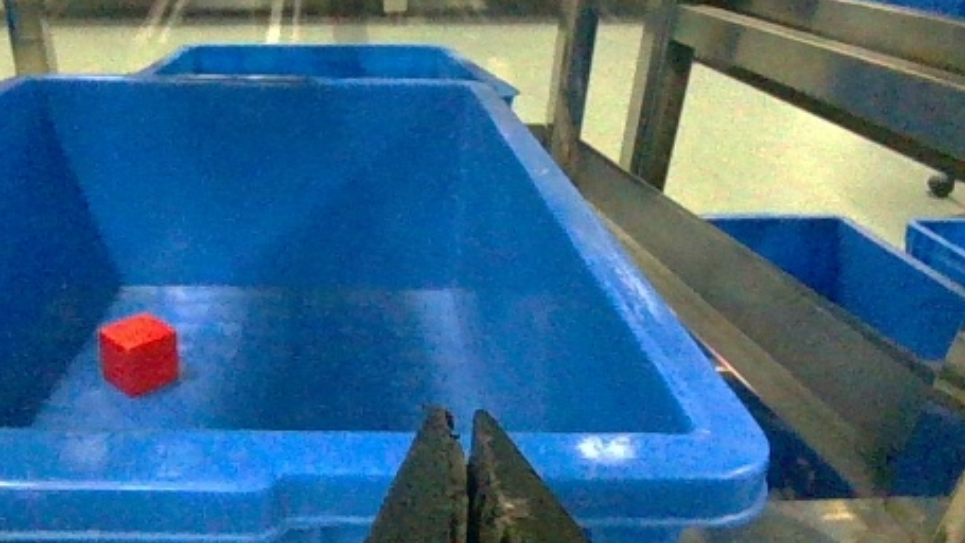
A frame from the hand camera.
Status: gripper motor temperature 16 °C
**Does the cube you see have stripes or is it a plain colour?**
It looks plain red, with no stripes.

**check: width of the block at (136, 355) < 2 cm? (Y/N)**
N.

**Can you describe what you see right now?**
I see a red cube in a large blue plastic bin beyond my dark gripper tips, with a metal frame and more blue bins around it.

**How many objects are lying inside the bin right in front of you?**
There is one object inside the bin.

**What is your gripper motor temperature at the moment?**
16 °C

